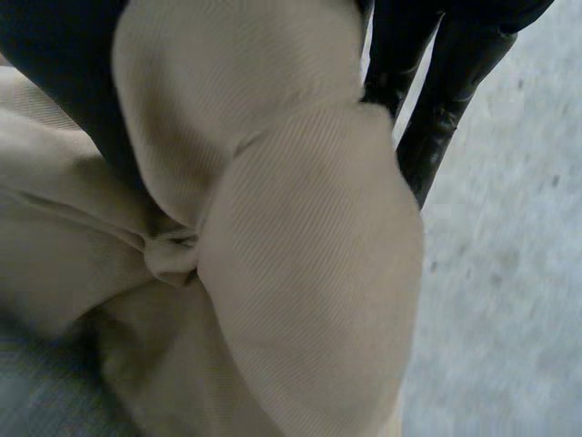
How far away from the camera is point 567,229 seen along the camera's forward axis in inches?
17.03

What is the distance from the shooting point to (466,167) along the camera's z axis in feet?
1.552

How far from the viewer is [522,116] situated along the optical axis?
461mm

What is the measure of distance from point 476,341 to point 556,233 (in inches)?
6.54

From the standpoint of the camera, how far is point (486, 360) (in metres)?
0.441

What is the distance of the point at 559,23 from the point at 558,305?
0.360m

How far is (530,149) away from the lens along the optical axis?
45.4cm

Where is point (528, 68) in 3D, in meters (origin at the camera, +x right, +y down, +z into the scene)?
(0.316, -0.192, 0.465)

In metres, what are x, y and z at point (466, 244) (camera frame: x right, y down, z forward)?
(0.231, 0.037, 0.463)

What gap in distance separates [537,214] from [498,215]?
0.044 m

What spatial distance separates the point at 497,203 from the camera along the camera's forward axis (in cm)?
45.8

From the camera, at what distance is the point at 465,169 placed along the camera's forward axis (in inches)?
18.64

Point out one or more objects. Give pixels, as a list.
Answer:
- tan cloth (300,237)

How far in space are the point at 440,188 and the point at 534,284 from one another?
0.162 metres

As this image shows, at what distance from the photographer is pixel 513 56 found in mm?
472
